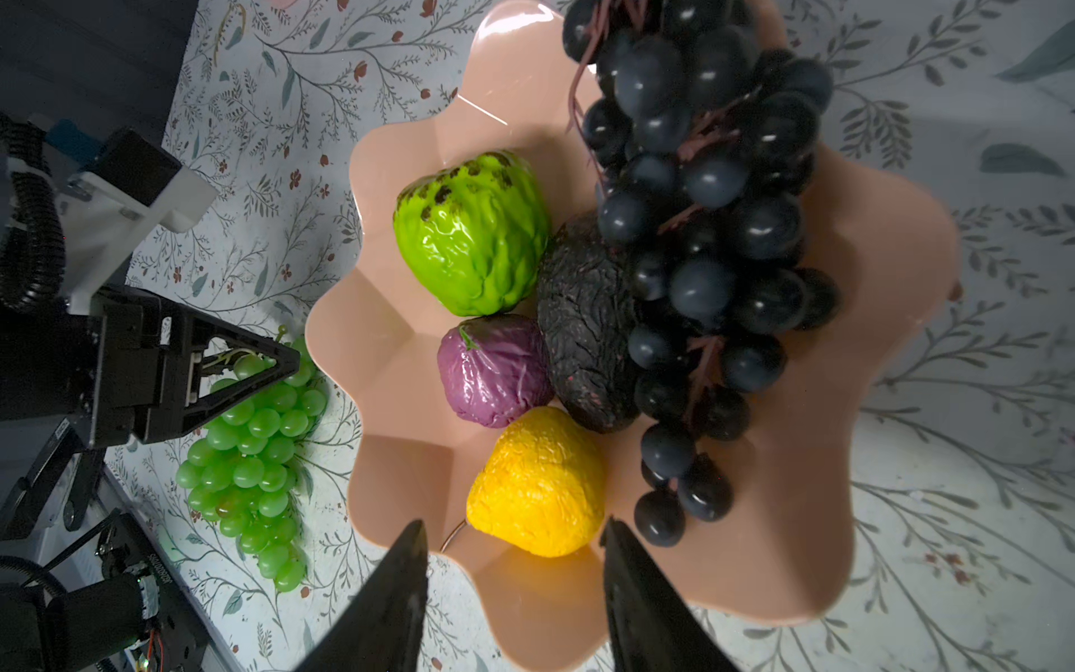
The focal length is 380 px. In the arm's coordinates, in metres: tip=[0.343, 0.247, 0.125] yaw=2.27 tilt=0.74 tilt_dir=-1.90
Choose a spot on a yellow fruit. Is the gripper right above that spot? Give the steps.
Yellow fruit: pixel (535, 502)
Spot straight below the gripper: (578, 497)
Offset right in the image ≈ -0.015 m
Offset up in the image ≈ -0.002 m
Image right, in the arm's axes = (cos(yaw), sin(yaw)) = (cos(2.27), sin(2.27)) = (-0.644, 0.765)
Image up, in the arm's axes = (-sin(yaw), cos(yaw)) = (-0.765, -0.644)
Move = offset right × image right + offset up × image up = -0.015 × (-0.644, 0.765) + (-0.002) × (-0.765, -0.644) = (0.011, -0.010) m
New position = tip + move = (0.343, 0.247) + (0.011, -0.010) = (0.354, 0.237) m
Length of the move = √(0.011² + (-0.010)²) = 0.015 m
Lined up (within 0.02 m)? 0.015 < 0.02, so yes
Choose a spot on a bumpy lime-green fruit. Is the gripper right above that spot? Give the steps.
Bumpy lime-green fruit: pixel (472, 213)
Spot straight below the gripper: (578, 497)
Offset right in the image ≈ -0.036 m
Offset up in the image ≈ 0.101 m
Image right, in the arm's axes = (cos(yaw), sin(yaw)) = (cos(2.27), sin(2.27)) = (-0.644, 0.765)
Image up, in the arm's axes = (-sin(yaw), cos(yaw)) = (-0.765, -0.644)
Move = offset right × image right + offset up × image up = -0.036 × (-0.644, 0.765) + 0.101 × (-0.765, -0.644) = (-0.054, -0.093) m
New position = tip + move = (0.343, 0.247) + (-0.054, -0.093) = (0.289, 0.154) m
Length of the move = √((-0.054)² + (-0.093)²) = 0.108 m
Lined up (within 0.02 m)? 0.108 ≥ 0.02, so no
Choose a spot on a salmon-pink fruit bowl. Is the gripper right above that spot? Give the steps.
Salmon-pink fruit bowl: pixel (763, 565)
Spot straight below the gripper: (578, 497)
Offset right in the image ≈ 0.057 m
Offset up in the image ≈ -0.013 m
Image right, in the arm's axes = (cos(yaw), sin(yaw)) = (cos(2.27), sin(2.27)) = (-0.644, 0.765)
Image up, in the arm's axes = (-sin(yaw), cos(yaw)) = (-0.765, -0.644)
Move = offset right × image right + offset up × image up = 0.057 × (-0.644, 0.765) + (-0.013) × (-0.765, -0.644) = (-0.027, 0.052) m
New position = tip + move = (0.343, 0.247) + (-0.027, 0.052) = (0.316, 0.299) m
Length of the move = √((-0.027)² + 0.052²) = 0.059 m
Lined up (within 0.02 m)? 0.059 ≥ 0.02, so no
